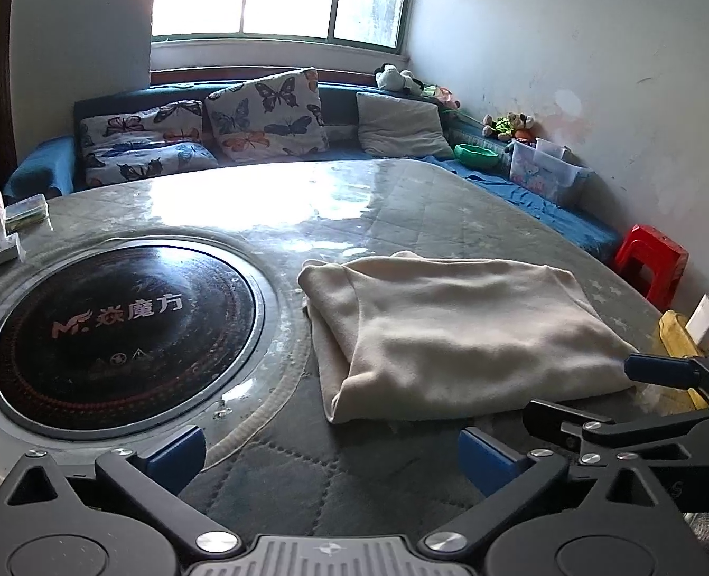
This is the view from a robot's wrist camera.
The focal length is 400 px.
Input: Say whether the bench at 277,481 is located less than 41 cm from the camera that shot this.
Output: yes
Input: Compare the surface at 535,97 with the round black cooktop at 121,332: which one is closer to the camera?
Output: That would be the round black cooktop at 121,332.
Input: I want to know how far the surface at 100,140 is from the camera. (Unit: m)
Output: The depth is 1.470 m.
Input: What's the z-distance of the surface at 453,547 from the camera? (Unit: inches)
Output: Somewhere near 2.2 in.
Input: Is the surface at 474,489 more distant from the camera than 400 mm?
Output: no
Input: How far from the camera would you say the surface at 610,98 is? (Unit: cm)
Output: That's 165.5 cm.
